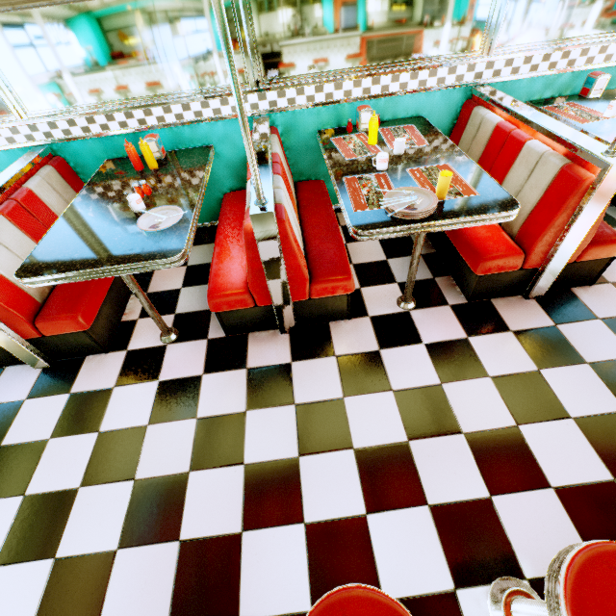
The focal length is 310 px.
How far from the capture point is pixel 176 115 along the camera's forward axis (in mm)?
2715

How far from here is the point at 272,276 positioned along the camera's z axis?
2.02 meters

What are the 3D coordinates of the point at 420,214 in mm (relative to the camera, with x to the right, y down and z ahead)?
(642, -537, 1763)

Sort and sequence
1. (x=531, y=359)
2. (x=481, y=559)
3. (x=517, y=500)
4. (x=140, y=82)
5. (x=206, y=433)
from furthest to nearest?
(x=140, y=82) → (x=531, y=359) → (x=206, y=433) → (x=517, y=500) → (x=481, y=559)

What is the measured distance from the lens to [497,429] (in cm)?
186

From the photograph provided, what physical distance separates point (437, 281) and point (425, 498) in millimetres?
1721

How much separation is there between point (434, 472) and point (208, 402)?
149 cm

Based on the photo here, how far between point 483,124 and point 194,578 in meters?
3.70

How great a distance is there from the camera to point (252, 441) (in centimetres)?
194

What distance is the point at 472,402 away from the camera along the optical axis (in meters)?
1.98

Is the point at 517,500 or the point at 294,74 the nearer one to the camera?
the point at 517,500

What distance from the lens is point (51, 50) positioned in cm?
235

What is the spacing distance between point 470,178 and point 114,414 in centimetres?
293

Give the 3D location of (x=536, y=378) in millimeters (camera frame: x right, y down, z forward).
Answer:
(1519, 470, 2047)

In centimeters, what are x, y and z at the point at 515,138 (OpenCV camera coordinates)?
(153, -126, 228)

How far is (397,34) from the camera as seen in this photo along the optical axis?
2496mm

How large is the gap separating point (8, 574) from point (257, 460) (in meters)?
1.36

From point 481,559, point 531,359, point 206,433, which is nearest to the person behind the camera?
point 481,559

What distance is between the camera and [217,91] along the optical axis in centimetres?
263

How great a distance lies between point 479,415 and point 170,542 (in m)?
1.91

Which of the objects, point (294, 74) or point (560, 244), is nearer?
point (560, 244)

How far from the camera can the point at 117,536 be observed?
65.8 inches

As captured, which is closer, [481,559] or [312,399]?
[481,559]
